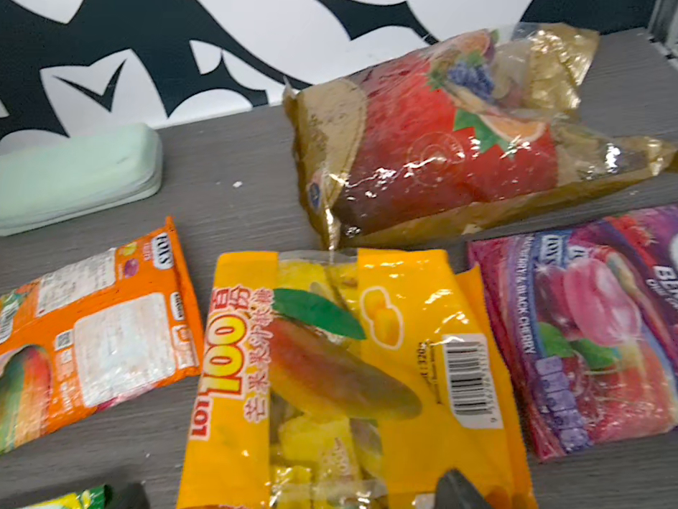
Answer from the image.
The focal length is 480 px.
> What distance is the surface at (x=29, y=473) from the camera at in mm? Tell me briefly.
Looks like 294 millimetres.
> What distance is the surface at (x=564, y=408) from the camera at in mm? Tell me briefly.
Looks like 257 millimetres.
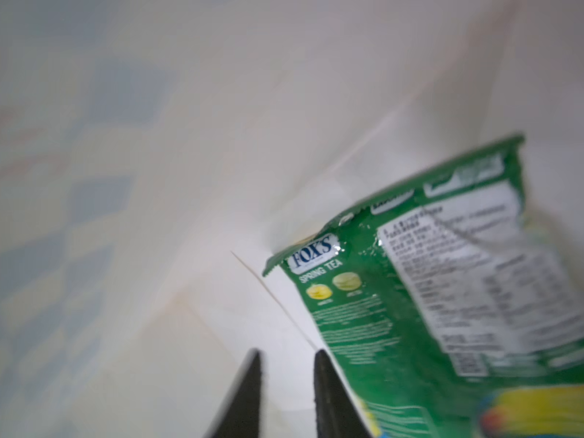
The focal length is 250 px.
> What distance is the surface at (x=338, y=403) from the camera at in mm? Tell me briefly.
Looks like 66 millimetres.
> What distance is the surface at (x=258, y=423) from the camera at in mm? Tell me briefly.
Looks like 79 millimetres.
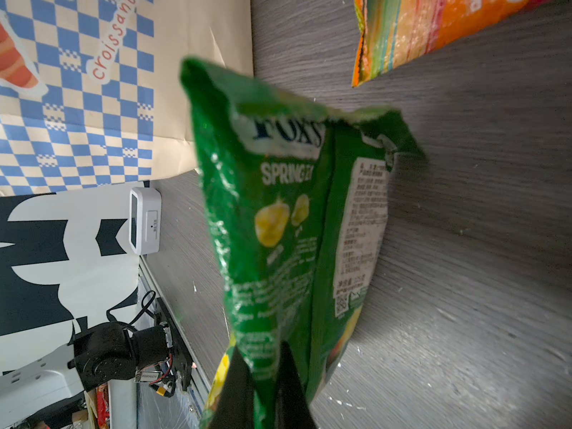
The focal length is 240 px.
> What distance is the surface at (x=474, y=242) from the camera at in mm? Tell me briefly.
Looks like 125 millimetres.
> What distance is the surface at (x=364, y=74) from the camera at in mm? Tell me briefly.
Looks like 153 millimetres.
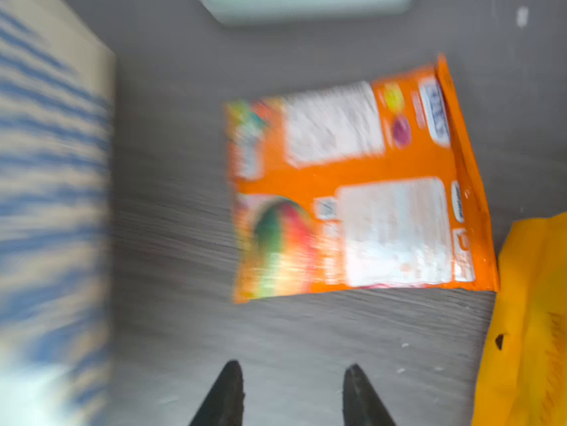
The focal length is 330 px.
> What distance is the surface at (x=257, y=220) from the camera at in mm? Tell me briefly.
Looks like 221 millimetres.
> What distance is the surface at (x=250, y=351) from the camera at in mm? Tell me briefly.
Looks like 233 millimetres.
